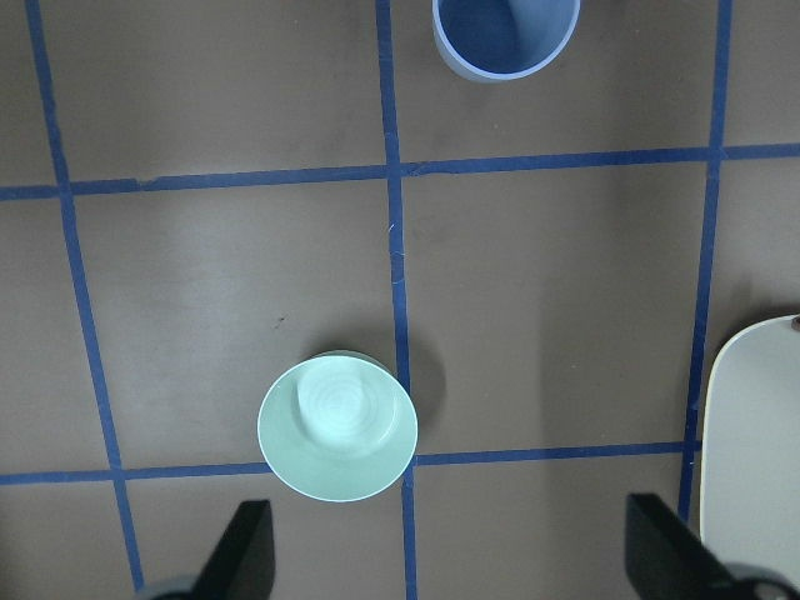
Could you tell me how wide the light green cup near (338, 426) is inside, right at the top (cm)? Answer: 11.0
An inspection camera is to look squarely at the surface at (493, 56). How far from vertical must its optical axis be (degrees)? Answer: 1
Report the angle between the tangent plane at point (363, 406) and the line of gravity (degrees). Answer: 87
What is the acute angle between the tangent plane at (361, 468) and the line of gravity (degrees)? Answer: 17
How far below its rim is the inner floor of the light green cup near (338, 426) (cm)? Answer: 4.2
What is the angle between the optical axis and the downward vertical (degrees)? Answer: 15
